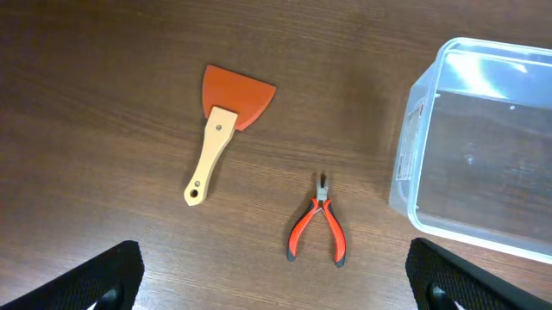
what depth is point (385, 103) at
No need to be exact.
359 millimetres
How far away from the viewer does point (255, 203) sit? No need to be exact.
360 millimetres
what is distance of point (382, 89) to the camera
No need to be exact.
360 millimetres
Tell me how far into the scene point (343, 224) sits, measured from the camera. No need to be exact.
349 millimetres
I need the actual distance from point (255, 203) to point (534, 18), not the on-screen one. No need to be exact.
426 millimetres
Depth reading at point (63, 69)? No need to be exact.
401 millimetres
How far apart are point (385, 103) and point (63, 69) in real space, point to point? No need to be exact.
454 millimetres
